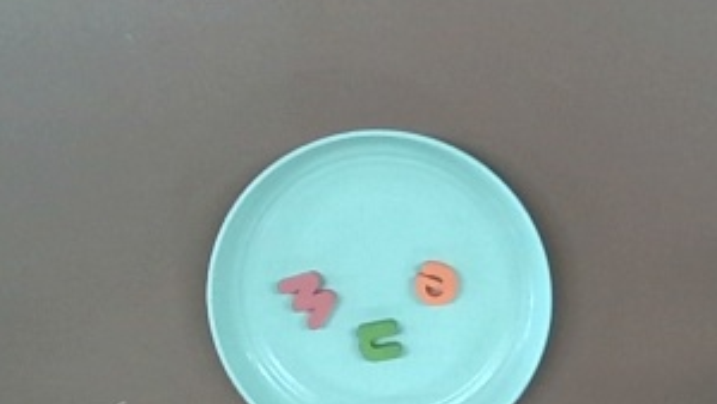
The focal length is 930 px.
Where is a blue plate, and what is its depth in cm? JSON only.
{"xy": [388, 357], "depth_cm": 56.0}
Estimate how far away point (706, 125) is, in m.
0.534
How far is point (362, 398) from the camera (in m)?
0.565
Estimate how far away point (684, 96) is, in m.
0.530
